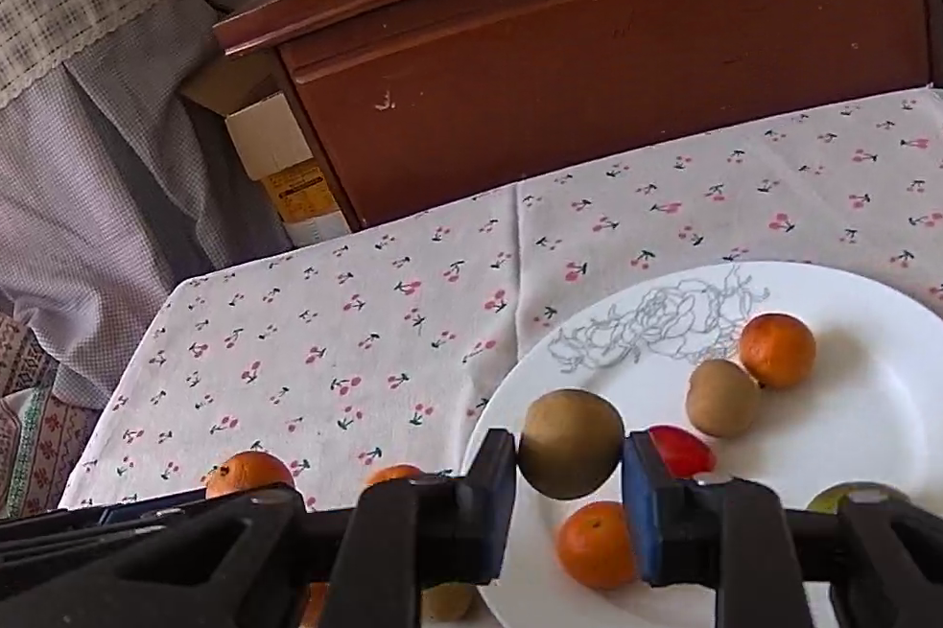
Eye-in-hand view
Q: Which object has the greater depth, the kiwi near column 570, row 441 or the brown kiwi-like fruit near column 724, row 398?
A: The brown kiwi-like fruit, by depth.
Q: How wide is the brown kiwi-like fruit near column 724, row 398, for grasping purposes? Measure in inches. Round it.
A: Best guess: 1 in.
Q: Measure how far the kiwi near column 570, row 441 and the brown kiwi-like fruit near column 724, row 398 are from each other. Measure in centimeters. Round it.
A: The distance is about 13 cm.
